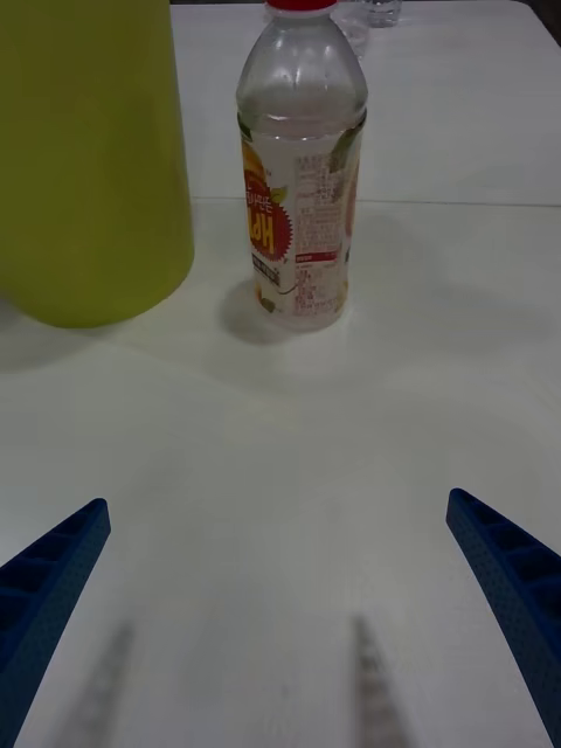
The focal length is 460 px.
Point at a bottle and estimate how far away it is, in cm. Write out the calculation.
Position in the image: (300, 175)
Edge pixels: (243, 165), (359, 165)
Apparent size = 359 - 243 = 116 px
Physical size: about 6.3 cm
Depth = focal length * physical size / apparent size = 460 * 6.3 / 116 = 25.0 cm
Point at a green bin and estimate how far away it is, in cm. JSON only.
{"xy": [94, 163], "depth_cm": 25.0}
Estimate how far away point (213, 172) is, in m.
0.466
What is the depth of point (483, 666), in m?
0.199
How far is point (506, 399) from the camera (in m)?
0.288
